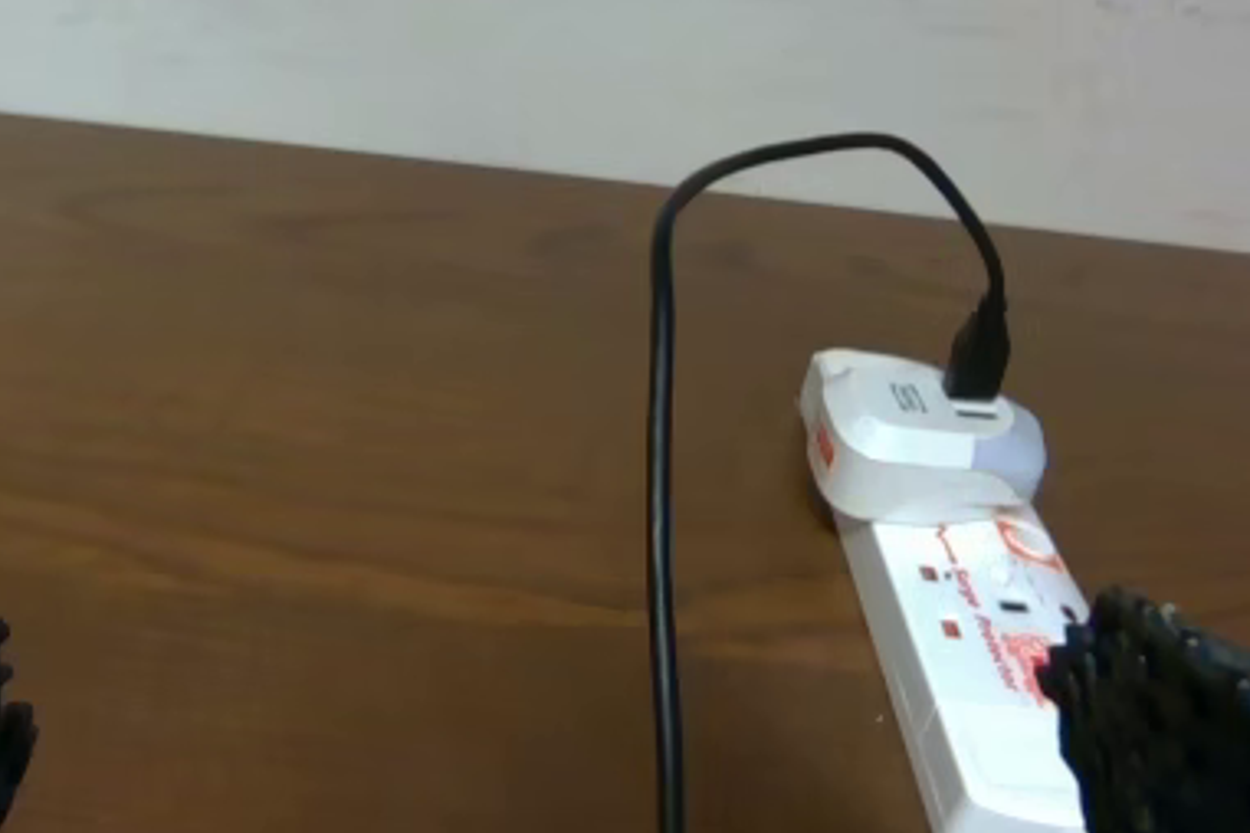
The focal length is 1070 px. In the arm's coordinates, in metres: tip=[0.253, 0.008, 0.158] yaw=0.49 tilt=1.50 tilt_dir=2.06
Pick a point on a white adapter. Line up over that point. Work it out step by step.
White adapter: pixel (923, 460)
Going straight down, the gripper lands: below the image
Error right in the image ≈ 0.137 m
Error up in the image ≈ 0.206 m
Image right, in the arm's axes = (cos(yaw), sin(yaw)) = (cos(0.49), sin(0.49)) = (0.882, 0.471)
Image up, in the arm's axes = (-sin(yaw), cos(yaw)) = (-0.471, 0.882)
Move = error right × image right + error up × image up = 0.137 × (0.882, 0.471) + 0.206 × (-0.471, 0.882) = (0.024, 0.246) m
Goal = tip + move = (0.253, 0.008) + (0.024, 0.246) = (0.277, 0.254) m
Distance to move = √(0.024² + 0.246²) = 0.247 m
Lined up before the move (within 0.02 m)? 0.247 ≥ 0.02, so no
